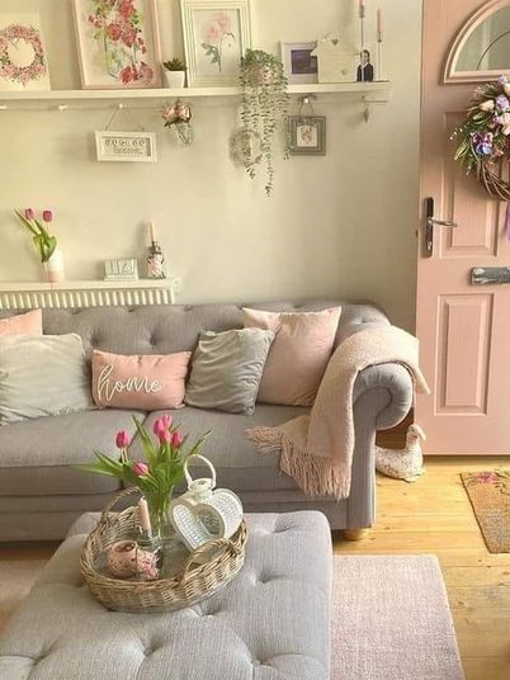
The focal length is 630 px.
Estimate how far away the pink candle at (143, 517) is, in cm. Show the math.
Opposite edges: (142, 497), (148, 533)
Real size ≈ 9.6 cm
Apparent size = √((148 - 142)² + (533 - 497)²) = 36 px
Depth = focal length · real size / apparent size = 630 · 9.6 / 36 = 168.0 cm
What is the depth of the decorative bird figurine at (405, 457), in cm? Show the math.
Opposite edges: (412, 423), (412, 482)
Real size ≈ 27.4 cm
Apparent size = 482 - 423 = 59 px
Depth = focal length · real size / apparent size = 630 · 27.4 / 59 = 292.6 cm
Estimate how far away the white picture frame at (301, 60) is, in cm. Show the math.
Opposite edges: (300, 42), (300, 83)
Real size ≈ 19.1 cm
Apparent size = 83 - 42 = 41 px
Depth = focal length · real size / apparent size = 630 · 19.1 / 41 = 293.5 cm
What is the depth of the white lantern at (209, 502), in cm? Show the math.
Opposite edges: (183, 464), (238, 532)
Real size ≈ 22.8 cm
Apparent size = √((238 - 183)² + (532 - 464)²) = 87 px
Depth = focal length · real size / apparent size = 630 · 22.8 / 87 = 165.1 cm
